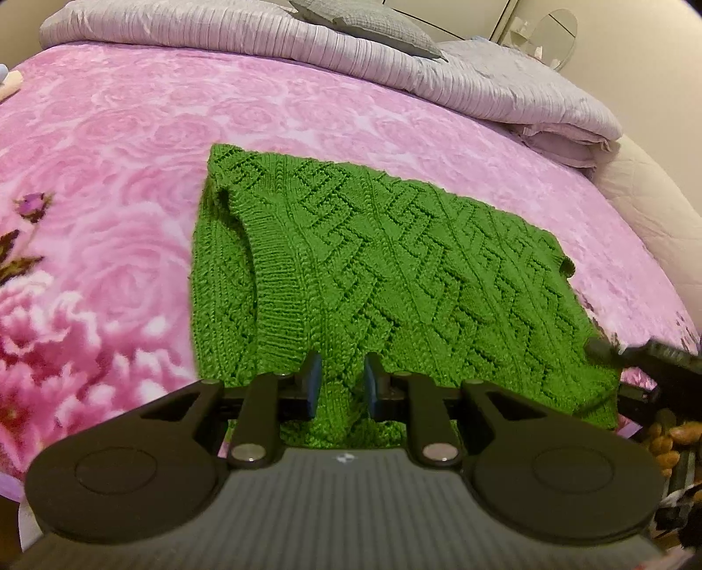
Give a pixel on a grey pillow, and its distance along the optical axis in m. Answer: (372,26), 0.626 m
how far past pixel (492,372) is the folded lilac quilt located at (482,83), depth-wise
Tell me briefly. Answer: Just about 0.515 m.
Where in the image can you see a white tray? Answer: This photo doesn't show any white tray.
